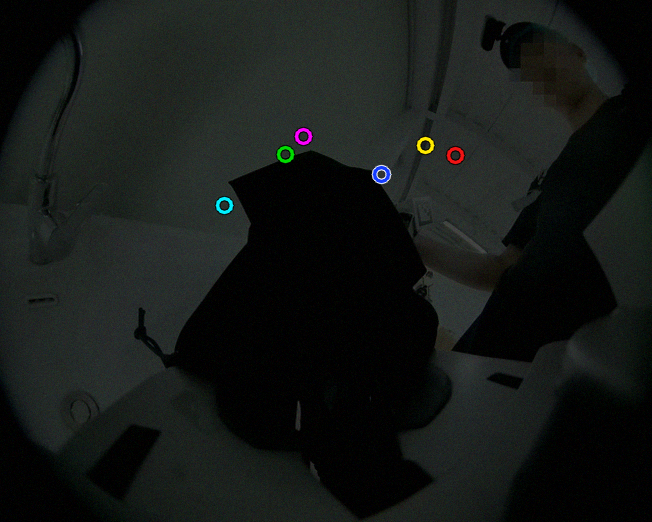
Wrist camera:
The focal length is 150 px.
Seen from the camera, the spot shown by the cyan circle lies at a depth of 43.8 centimetres.
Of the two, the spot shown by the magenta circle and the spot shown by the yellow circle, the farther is the spot shown by the yellow circle.
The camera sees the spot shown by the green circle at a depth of 51.5 centimetres.
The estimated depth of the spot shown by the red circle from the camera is 138.6 centimetres.
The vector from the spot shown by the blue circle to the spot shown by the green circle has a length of 91.4 centimetres.
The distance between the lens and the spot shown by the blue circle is 113.1 centimetres.
